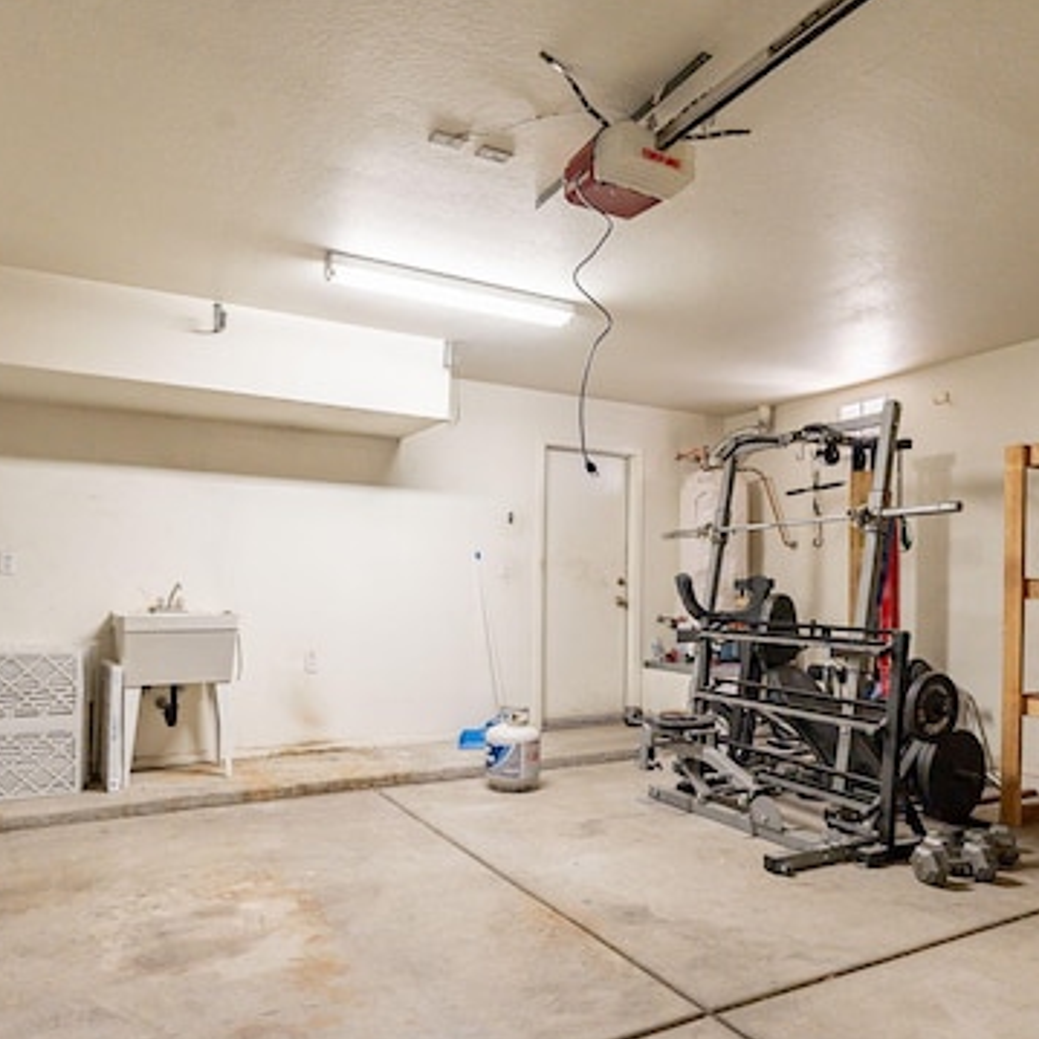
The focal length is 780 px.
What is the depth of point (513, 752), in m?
4.24
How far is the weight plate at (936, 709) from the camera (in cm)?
332.0
